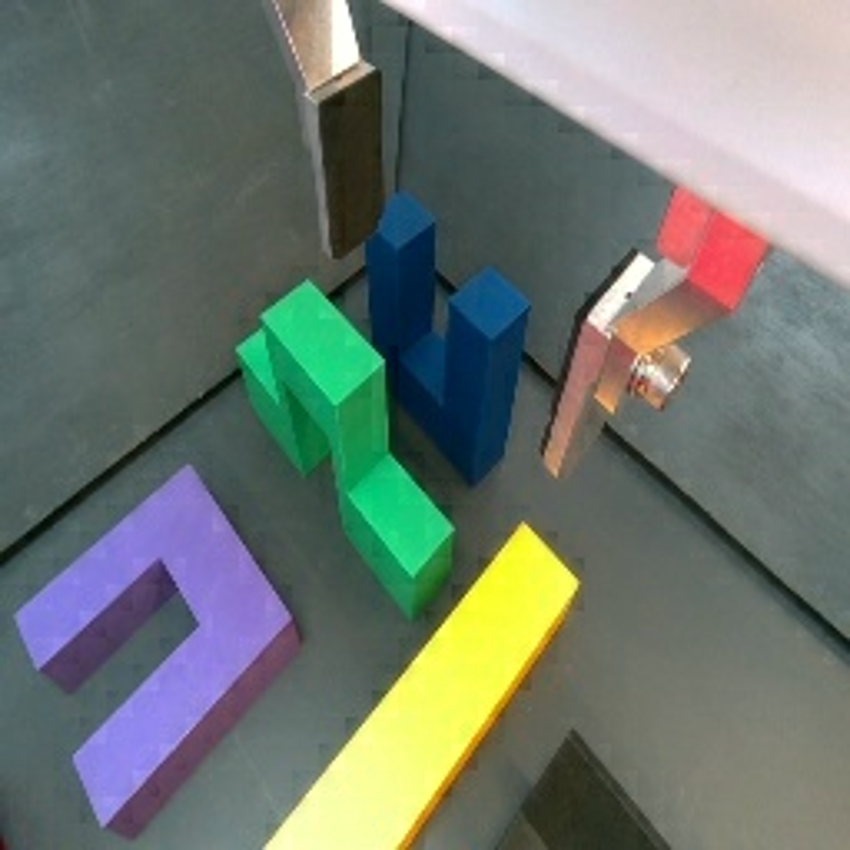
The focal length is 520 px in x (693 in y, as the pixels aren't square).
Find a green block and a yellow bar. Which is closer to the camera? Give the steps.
Green block: at (396, 529), depth ~ 26.5 cm
Yellow bar: at (383, 788), depth ~ 21.8 cm
Depths: 21.8 < 26.5
Closer: yellow bar
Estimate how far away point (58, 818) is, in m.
0.244
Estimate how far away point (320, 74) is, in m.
0.123
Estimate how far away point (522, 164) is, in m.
0.376
